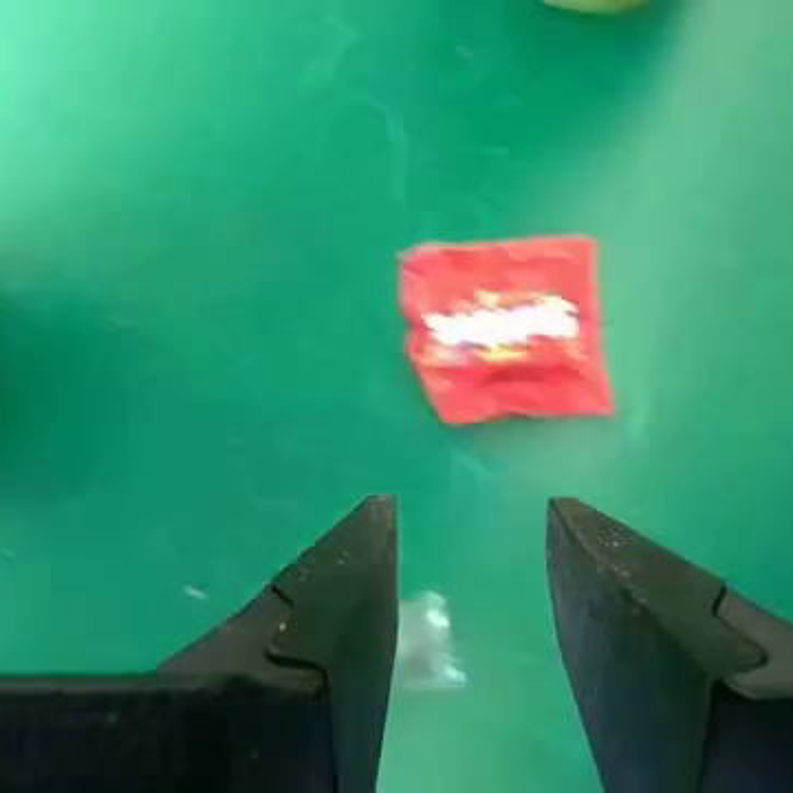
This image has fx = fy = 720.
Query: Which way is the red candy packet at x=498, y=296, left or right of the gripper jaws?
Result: right
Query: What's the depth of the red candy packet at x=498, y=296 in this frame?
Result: 28.8 cm
